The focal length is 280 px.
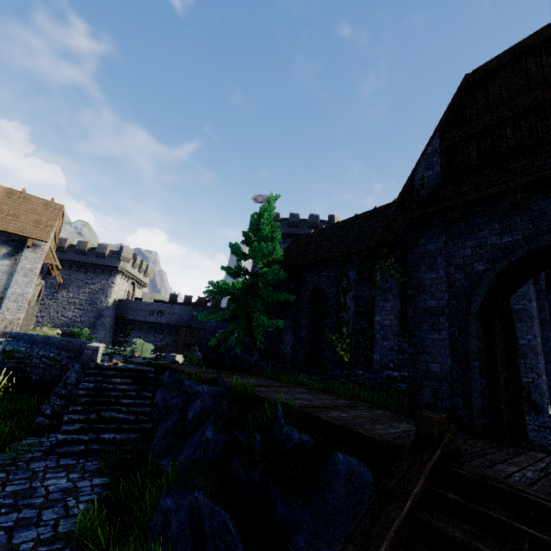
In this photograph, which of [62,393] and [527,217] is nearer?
[527,217]

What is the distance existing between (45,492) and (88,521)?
147 centimetres

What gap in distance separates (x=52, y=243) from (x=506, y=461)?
24999 millimetres

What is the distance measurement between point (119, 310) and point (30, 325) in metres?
17.8

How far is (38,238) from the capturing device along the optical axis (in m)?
16.3

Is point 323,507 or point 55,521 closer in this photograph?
point 323,507

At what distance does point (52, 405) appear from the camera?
893 cm

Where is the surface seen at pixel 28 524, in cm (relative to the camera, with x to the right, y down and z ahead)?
(-404, 408, 451)

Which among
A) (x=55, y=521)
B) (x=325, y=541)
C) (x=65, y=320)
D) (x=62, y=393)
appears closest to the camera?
(x=325, y=541)

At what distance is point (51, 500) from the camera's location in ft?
17.0

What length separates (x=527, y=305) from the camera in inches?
459

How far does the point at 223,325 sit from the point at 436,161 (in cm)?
1141

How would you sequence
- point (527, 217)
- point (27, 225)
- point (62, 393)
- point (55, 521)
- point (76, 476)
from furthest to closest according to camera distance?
point (27, 225) > point (62, 393) > point (76, 476) > point (527, 217) > point (55, 521)

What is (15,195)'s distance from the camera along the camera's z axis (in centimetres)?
1733

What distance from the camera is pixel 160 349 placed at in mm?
32969

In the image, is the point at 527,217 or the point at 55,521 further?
the point at 527,217

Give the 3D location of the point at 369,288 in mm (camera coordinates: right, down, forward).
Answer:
(4069, 576, 11891)

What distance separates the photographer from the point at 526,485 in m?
3.20

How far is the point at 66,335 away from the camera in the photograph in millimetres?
33625

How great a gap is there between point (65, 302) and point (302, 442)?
134 feet

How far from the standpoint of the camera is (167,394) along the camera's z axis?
311 inches

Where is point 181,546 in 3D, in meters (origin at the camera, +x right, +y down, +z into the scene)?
(-1.25, 3.58, 3.64)

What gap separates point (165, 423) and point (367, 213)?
519 inches
